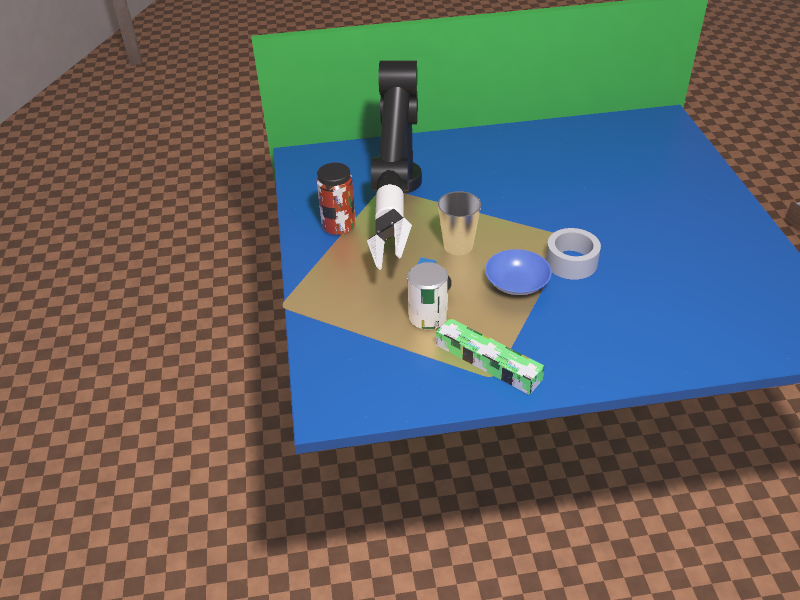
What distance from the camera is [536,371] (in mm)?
1409

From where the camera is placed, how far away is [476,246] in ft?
5.646

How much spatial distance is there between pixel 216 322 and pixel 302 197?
90.6 cm

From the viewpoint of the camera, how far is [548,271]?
63.50 inches

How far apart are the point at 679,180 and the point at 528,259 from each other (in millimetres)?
479

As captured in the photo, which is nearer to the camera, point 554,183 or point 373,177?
point 373,177

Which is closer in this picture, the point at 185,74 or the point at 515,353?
the point at 515,353

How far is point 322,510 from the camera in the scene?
2115 millimetres

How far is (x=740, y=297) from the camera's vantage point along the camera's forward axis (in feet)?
5.201

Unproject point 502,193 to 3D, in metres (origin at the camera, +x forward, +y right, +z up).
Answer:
(1.858, 0.232, 0.241)

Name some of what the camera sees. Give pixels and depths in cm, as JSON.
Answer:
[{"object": "can", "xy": [428, 295], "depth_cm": 148.0}, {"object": "jar", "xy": [336, 198], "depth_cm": 169.0}]

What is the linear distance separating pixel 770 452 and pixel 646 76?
1052mm

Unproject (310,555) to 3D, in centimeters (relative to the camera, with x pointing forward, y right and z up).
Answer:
(202.2, -22.1, -63.0)

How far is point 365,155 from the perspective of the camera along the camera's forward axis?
1989mm

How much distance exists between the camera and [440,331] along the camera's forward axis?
4.878 feet

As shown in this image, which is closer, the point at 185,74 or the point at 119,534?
the point at 119,534

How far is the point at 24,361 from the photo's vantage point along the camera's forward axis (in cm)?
253.6

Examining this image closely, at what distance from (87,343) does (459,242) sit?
1.457m
